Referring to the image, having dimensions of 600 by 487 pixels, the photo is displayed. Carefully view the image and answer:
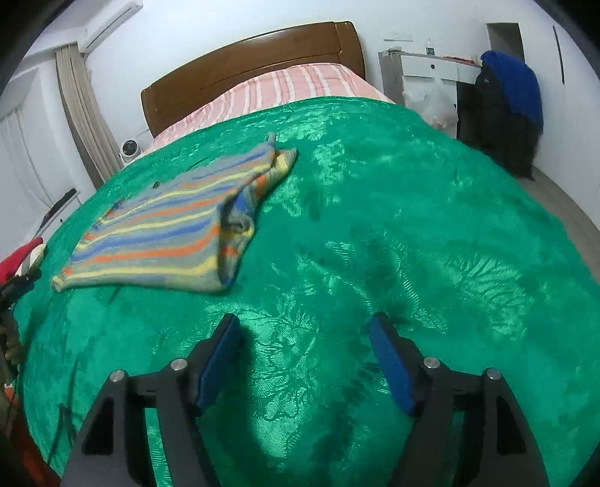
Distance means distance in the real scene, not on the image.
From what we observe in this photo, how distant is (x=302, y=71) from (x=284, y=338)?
1499 mm

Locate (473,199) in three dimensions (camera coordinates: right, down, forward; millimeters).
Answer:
(143, -47, 149)

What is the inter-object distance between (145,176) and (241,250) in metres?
0.572

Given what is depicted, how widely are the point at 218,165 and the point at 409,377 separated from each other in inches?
14.38

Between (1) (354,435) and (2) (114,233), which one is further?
(2) (114,233)

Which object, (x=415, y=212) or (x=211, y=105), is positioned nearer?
(x=415, y=212)

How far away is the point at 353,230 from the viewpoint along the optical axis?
0.158m

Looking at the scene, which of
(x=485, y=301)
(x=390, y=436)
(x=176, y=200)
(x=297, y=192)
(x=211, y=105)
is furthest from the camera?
(x=211, y=105)

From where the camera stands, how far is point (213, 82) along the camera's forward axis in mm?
1242

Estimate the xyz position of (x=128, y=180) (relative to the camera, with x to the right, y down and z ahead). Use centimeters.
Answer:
(-59.3, -25.6, 58.0)

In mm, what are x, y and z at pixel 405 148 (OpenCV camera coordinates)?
(125, -131, 238)

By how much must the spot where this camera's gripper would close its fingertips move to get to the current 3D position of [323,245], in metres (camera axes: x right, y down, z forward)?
(0.013, -0.043, 0.028)

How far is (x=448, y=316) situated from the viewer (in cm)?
10.1

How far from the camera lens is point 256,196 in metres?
0.219

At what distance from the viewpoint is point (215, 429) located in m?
0.082

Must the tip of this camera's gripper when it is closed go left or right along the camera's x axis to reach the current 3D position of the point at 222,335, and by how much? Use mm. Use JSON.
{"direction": "left", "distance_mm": 37}

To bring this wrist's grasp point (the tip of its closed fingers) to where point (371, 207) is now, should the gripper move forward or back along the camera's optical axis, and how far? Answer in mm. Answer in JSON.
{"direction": "forward", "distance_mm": 43}

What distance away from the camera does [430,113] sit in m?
1.042

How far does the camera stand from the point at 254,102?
3.495ft

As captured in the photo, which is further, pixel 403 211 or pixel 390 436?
pixel 403 211

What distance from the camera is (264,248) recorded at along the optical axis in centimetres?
16.8

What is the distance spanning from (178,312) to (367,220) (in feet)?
0.494

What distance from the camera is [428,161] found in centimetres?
20.3

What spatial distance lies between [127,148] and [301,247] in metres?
2.365

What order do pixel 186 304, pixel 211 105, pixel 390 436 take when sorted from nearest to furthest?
pixel 390 436 < pixel 186 304 < pixel 211 105

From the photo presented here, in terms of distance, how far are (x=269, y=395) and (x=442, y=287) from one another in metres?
0.109

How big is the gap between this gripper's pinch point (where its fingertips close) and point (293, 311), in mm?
9
